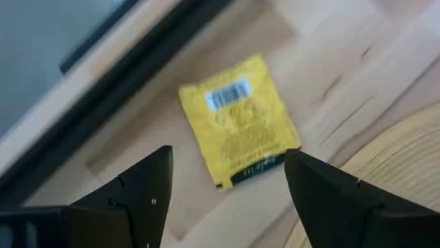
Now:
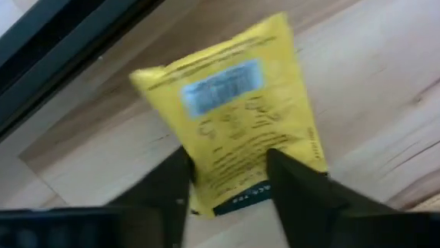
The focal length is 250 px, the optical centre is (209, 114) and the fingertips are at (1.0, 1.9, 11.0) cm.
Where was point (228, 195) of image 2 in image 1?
[238, 168]
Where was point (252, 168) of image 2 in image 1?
[254, 148]
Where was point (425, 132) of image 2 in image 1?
[334, 117]
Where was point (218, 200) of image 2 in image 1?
[232, 172]
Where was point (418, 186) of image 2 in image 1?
[343, 150]
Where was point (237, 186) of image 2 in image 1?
[245, 161]
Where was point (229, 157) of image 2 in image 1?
[238, 139]
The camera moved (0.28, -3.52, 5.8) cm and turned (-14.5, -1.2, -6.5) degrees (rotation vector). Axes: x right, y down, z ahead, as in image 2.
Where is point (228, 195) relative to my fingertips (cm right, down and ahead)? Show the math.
In image 1: (238, 168)
Lens distortion: small
With the camera's turn undone = (238, 168) rotated by (14.5, 1.2, 6.5) degrees = (240, 107)
Parallax in y = 107 − 195 = -88 px
Pixels from centre = 107 − 114 = -7 px
Depth = (focal length × move down − pixels from centre × move ahead) ÷ parallax = (250 × (-3.52) − (-7) × 5.8) ÷ (-88) = (-880 − (-40.6)) ÷ (-88) = -839.4 ÷ (-88) = 9.5 cm
Right of the camera = (x − centre x) × depth ÷ focal length = (228 − 209) × 9.5 ÷ 250 = 0.7 cm
Down from the camera = (y − centre y) × depth ÷ focal length = (195 − 114) × 9.5 ÷ 250 = 3.1 cm
From the fingertips = (right, down, depth) − fingertips = (0.7, 3.1, 9.5) − (1.0, 1.9, 11.0) = (-0.3, 1.2, -1.5) cm
Is that point where the fingertips would close? yes
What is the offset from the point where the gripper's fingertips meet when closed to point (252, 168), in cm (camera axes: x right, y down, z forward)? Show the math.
In image 1: (254, 148)
Lens distortion: small
With the camera's turn undone = (254, 148) rotated by (14.5, 1.2, 6.5) degrees = (259, 90)
Parallax in y = 90 − 168 = -78 px
Pixels from centre = 90 − 114 = -24 px
Depth = (focal length × move down − pixels from centre × move ahead) ÷ parallax = (250 × (-3.52) − (-24) × 5.8) ÷ (-78) = (-880 − (-139.2)) ÷ (-78) = -740.8 ÷ (-78) = 9.5 cm
Right of the camera = (x − centre x) × depth ÷ focal length = (252 − 209) × 9.5 ÷ 250 = 1.6 cm
Down from the camera = (y − centre y) × depth ÷ focal length = (168 − 114) × 9.5 ÷ 250 = 2.1 cm
From the fingertips = (right, down, depth) − fingertips = (1.6, 2.1, 9.5) − (1.0, 1.9, 11.0) = (0.6, 0.2, -1.5) cm
Is that point where the fingertips would close? yes
